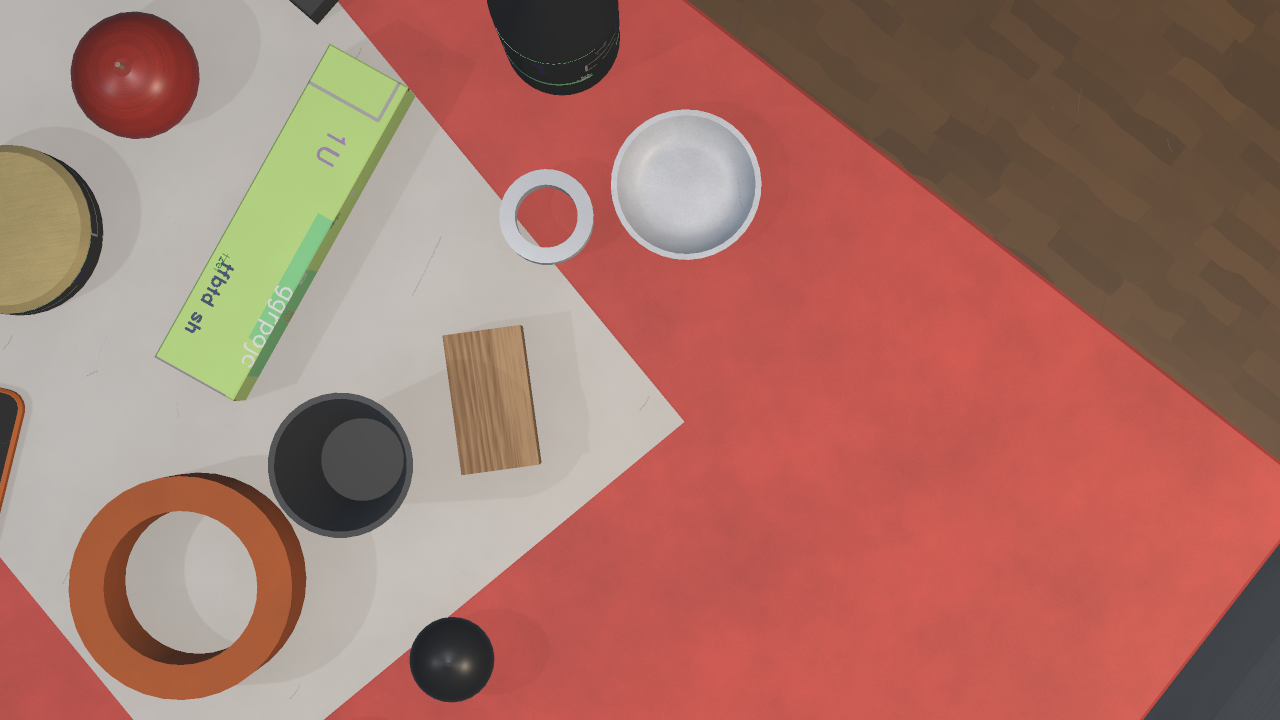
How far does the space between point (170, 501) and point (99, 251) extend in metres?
0.140

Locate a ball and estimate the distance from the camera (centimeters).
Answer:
[452,659], 113.5 centimeters

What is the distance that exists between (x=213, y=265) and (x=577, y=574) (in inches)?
9.56

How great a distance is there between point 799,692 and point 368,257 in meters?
0.316

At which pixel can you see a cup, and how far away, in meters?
(340, 465), 1.174 meters

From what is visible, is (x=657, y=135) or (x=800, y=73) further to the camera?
(x=800, y=73)

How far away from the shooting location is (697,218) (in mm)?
1177

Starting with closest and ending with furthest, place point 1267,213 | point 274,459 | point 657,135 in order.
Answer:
point 274,459 < point 657,135 < point 1267,213

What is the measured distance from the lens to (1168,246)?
1978mm

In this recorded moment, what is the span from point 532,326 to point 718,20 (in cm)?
85.6

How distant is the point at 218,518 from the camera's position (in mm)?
1130

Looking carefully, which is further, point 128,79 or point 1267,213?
point 1267,213

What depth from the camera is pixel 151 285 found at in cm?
118.0

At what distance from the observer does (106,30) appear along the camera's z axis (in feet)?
3.704

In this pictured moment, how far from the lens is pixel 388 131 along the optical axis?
1.158 meters

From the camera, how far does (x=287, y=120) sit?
45.00 inches

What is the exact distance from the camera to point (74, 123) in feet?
3.873

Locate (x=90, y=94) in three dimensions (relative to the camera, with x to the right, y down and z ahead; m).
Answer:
(-0.271, -0.131, 1.129)

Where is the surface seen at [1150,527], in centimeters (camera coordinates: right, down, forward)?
(26.3, 8.6, 118.0)
